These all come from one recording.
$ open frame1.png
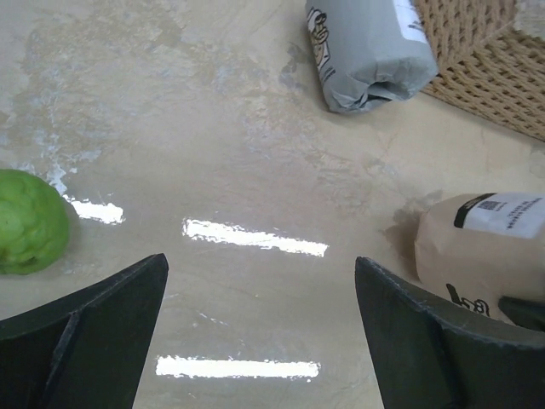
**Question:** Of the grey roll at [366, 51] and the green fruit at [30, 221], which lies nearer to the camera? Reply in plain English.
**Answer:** Going with the green fruit.

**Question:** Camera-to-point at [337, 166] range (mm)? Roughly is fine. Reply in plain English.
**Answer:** 373 mm or so.

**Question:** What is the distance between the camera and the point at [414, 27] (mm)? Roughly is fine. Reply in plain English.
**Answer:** 309 mm from the camera.

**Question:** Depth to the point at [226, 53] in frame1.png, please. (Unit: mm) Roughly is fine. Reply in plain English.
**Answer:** It's 344 mm away.

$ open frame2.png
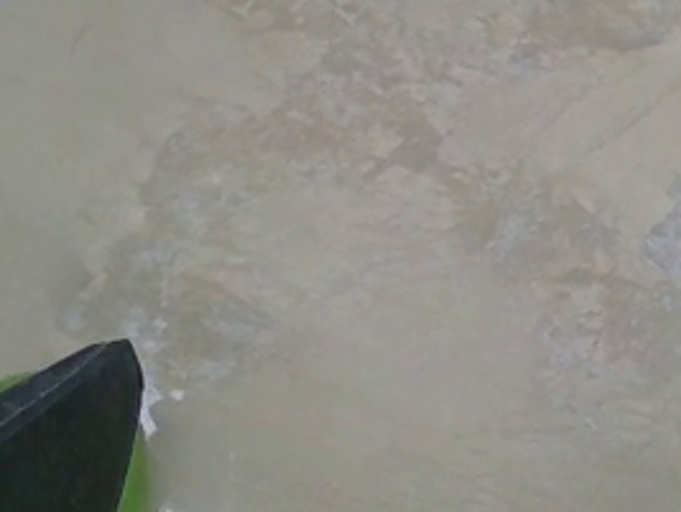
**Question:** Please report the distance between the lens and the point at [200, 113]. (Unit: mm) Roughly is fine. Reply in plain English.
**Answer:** Looks like 473 mm.

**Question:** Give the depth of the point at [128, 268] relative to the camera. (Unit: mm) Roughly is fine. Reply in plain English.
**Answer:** Estimated at 436 mm.

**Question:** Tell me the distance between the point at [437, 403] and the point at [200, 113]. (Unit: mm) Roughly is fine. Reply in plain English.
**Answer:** That's roughly 175 mm.

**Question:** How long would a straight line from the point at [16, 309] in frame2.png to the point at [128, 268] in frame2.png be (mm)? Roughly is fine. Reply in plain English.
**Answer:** Roughly 47 mm in a straight line.

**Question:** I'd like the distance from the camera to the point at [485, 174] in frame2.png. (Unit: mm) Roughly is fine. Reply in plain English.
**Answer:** The depth is 474 mm.

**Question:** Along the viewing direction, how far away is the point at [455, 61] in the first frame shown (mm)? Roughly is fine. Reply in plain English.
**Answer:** Maybe 383 mm.

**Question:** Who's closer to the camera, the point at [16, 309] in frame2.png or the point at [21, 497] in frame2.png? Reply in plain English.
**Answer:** The point at [21, 497] in frame2.png is the nearer one.

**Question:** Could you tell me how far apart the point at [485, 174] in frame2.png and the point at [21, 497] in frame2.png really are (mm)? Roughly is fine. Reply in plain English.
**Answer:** About 379 mm.

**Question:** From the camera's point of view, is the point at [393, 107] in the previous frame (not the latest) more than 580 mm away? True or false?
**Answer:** False

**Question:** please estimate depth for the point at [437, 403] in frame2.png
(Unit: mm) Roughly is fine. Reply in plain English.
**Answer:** Approximately 422 mm.

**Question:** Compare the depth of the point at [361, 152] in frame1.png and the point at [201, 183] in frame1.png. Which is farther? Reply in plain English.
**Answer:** I'd go with the point at [361, 152] in frame1.png.

